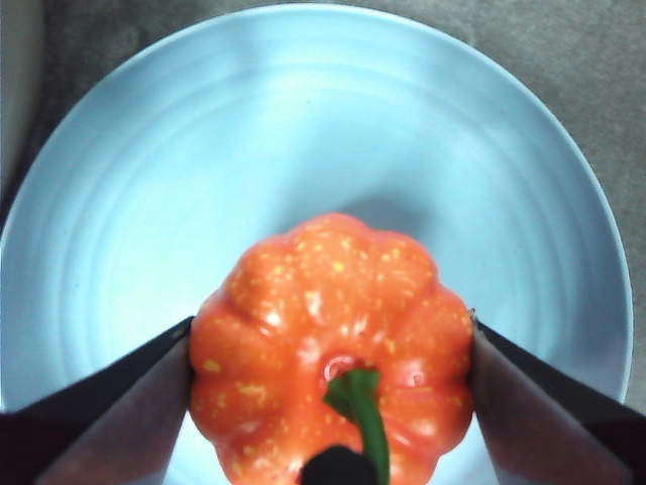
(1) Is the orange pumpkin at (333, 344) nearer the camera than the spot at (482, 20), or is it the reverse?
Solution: orange pumpkin at (333, 344)
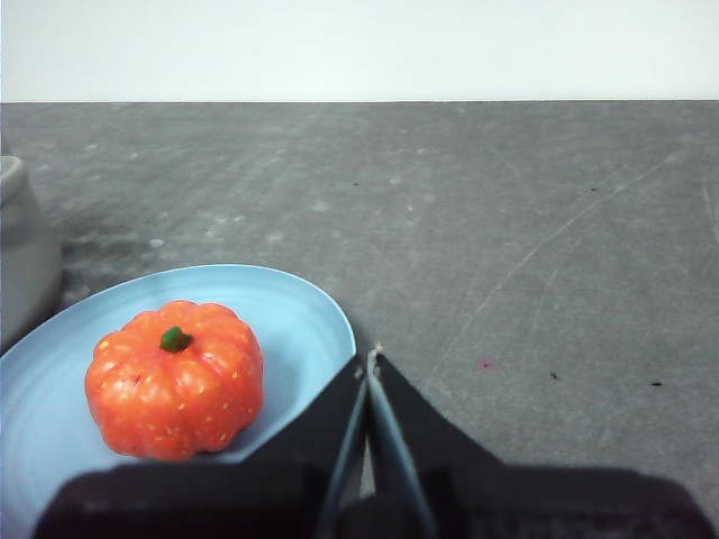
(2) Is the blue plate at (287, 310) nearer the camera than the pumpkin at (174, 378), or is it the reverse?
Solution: pumpkin
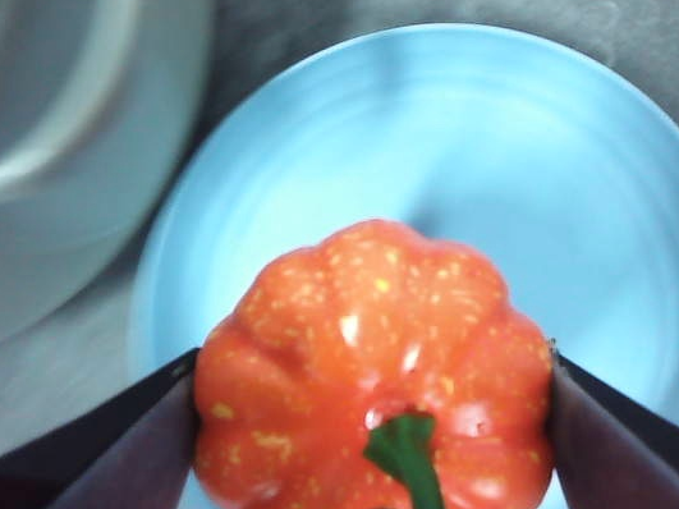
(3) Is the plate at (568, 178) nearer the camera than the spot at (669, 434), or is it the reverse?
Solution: spot at (669, 434)
